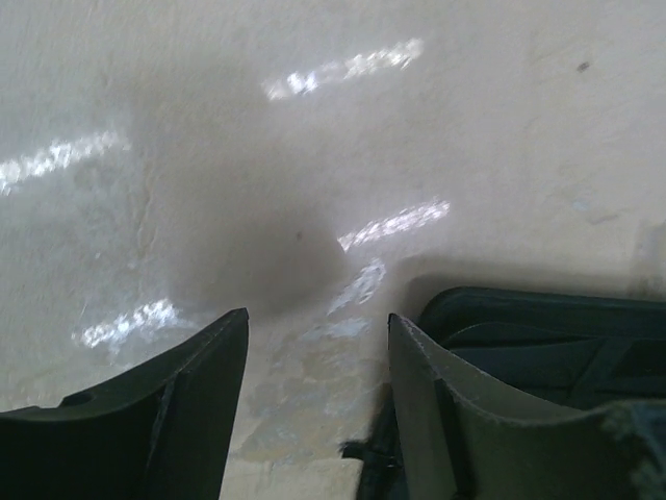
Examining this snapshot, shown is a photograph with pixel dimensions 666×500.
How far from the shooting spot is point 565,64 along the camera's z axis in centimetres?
17.5

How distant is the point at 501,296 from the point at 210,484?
5.09 inches

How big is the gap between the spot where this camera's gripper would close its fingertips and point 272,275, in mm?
33

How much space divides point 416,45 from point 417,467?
14.5 centimetres

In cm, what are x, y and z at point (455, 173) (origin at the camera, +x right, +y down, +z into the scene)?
(5.0, -3.5, 17.7)

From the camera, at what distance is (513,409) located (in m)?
0.066

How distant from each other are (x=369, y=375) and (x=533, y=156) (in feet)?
0.421

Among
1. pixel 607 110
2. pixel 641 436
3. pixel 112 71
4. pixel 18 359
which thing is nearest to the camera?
pixel 641 436

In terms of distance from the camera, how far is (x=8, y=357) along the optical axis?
15.3 centimetres

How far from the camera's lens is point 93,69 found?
132 mm

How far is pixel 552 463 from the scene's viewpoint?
4.4cm

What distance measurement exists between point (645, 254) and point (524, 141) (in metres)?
0.109

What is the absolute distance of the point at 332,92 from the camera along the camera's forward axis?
0.503ft

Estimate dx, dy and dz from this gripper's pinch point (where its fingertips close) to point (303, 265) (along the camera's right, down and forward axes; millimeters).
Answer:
(-7, -19, 24)

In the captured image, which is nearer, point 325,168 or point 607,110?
point 325,168

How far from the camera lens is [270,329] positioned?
17.8 cm

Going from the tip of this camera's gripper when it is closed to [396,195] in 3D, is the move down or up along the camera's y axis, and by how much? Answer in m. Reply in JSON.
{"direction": "up", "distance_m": 0.049}

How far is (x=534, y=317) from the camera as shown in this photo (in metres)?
0.180

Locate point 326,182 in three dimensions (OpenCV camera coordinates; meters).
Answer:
(-0.005, -0.028, 0.164)

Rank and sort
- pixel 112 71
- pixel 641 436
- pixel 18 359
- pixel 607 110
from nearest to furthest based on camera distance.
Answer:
pixel 641 436, pixel 112 71, pixel 18 359, pixel 607 110

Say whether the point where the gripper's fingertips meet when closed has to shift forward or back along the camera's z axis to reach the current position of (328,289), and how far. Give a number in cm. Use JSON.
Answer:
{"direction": "forward", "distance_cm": 3.0}

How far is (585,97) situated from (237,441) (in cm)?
22.6

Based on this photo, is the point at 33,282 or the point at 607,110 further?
the point at 607,110

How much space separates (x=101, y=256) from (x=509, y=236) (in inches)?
6.96

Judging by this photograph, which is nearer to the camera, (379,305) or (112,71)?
(112,71)

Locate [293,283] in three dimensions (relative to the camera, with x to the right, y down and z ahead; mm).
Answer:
(-20, 13, 174)

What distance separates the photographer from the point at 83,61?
0.131m
